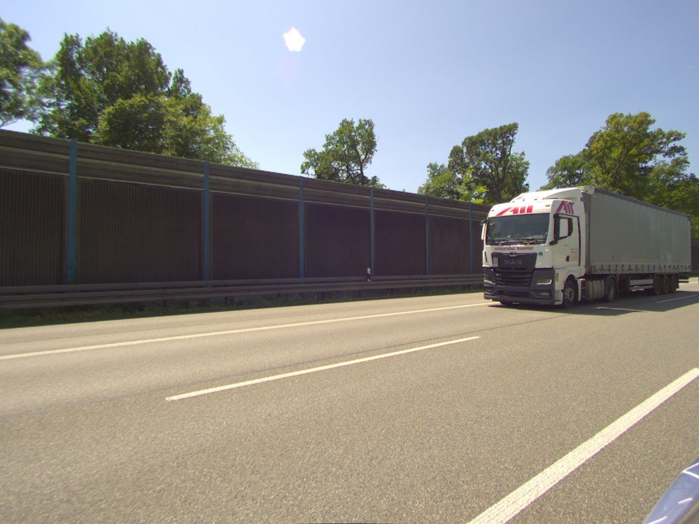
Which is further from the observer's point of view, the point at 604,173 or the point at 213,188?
the point at 604,173

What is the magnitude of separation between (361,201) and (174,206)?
8572 mm

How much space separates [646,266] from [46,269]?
71.8 feet

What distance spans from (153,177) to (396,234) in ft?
37.4

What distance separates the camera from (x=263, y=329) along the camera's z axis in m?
9.29

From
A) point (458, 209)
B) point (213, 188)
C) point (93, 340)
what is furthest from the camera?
point (458, 209)

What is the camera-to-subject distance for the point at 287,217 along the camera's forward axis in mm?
17285

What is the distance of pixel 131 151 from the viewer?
44.7 feet

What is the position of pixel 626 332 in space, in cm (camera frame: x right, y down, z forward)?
(574, 141, 901)

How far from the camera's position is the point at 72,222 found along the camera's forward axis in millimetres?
12522

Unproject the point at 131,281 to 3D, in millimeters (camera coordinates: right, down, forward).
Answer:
(-6771, 579, 13433)

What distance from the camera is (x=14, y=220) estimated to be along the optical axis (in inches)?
457

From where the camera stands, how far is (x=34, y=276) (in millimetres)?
11855

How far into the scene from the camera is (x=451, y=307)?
1404 centimetres

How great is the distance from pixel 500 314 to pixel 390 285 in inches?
288

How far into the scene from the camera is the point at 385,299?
1707 cm

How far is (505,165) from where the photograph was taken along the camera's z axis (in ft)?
253

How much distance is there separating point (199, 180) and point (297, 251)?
4.59 m

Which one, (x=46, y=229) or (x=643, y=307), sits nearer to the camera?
(x=46, y=229)

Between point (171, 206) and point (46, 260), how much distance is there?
3844 millimetres

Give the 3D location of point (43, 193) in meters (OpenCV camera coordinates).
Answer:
(-8.52, -1.84, 12.02)

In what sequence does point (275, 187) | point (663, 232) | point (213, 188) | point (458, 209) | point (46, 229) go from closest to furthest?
point (46, 229), point (213, 188), point (275, 187), point (663, 232), point (458, 209)
